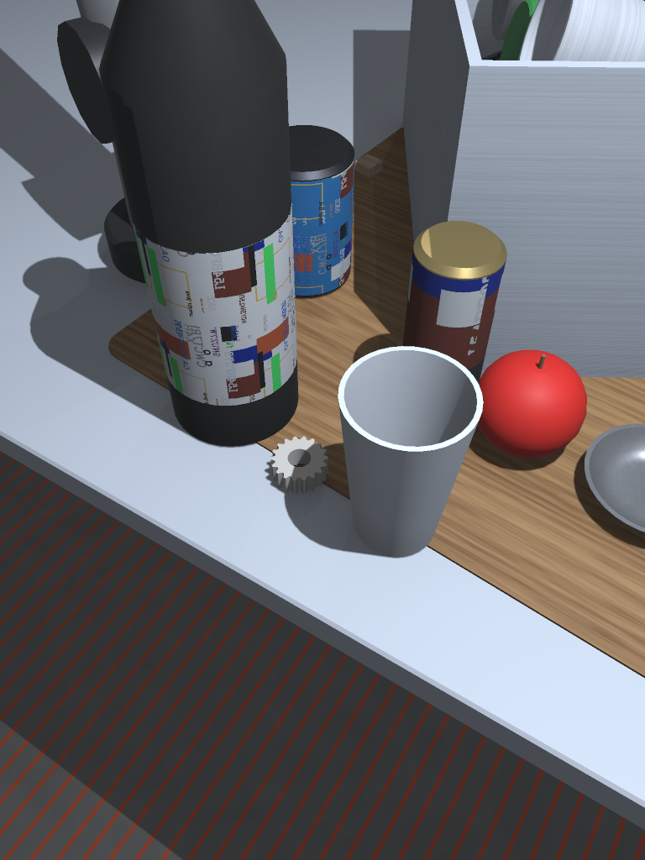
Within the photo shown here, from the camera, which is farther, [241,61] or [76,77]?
[76,77]

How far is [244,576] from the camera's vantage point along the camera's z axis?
447mm

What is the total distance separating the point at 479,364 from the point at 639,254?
0.12m

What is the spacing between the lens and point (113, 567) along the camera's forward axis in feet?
4.93

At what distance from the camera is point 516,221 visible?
453 mm

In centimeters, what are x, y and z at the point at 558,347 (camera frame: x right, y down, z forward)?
(16.4, -5.7, 52.9)

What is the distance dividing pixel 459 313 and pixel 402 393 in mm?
58

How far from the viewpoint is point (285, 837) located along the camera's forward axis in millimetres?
1187

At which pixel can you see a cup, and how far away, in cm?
(409, 416), 43.7 cm

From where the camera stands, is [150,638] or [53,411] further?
[150,638]

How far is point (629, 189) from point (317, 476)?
248mm

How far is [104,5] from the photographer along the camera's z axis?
0.48 meters

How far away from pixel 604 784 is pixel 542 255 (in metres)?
0.30

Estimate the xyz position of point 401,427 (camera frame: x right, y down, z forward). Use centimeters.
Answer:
(4.6, -0.2, 44.4)

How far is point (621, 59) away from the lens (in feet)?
1.59

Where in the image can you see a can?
[454, 291]

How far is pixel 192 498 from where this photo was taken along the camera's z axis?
0.48 m

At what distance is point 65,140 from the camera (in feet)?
2.54
